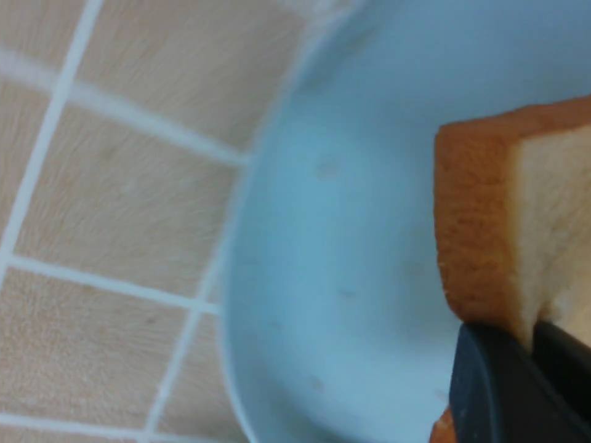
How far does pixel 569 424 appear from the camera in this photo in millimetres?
86

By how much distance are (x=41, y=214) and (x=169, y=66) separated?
46 millimetres

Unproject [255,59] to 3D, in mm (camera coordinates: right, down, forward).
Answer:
(-10, -41, 141)

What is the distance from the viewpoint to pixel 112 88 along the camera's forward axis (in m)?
0.13

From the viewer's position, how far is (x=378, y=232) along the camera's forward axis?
0.17 metres

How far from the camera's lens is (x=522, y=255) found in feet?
0.34

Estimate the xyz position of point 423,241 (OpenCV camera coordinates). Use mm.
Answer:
(40, 6, 175)

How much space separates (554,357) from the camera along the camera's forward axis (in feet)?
0.33

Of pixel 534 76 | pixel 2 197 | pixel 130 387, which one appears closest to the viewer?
pixel 2 197

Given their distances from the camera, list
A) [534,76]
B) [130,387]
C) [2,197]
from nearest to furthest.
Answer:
[2,197]
[130,387]
[534,76]

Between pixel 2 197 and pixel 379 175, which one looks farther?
pixel 379 175

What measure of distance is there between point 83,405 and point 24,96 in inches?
3.15

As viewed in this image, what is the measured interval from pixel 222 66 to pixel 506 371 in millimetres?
94

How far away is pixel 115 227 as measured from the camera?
13.8 centimetres

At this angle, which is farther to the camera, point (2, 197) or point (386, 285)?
point (386, 285)

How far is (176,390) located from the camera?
0.16m

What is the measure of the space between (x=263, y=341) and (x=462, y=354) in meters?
0.06

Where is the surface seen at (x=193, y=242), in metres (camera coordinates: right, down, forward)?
(-0.027, 0.006, 0.148)

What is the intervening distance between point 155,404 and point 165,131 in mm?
76

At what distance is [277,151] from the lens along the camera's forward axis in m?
0.14

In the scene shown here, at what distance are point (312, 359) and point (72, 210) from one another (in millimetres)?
83

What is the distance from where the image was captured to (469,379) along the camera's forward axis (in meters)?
0.10
